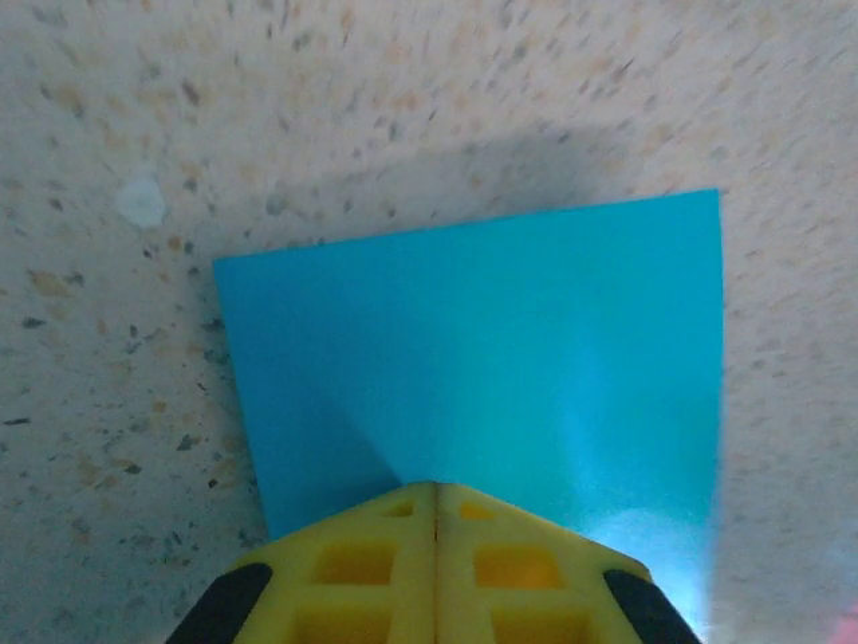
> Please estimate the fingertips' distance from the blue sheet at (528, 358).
38 mm
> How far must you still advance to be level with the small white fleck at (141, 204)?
15 mm
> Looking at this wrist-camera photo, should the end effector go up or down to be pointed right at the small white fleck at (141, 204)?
up
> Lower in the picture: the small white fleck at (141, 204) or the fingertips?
the fingertips
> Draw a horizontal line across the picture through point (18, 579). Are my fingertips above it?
yes
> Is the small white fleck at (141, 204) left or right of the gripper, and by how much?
48 mm to the left
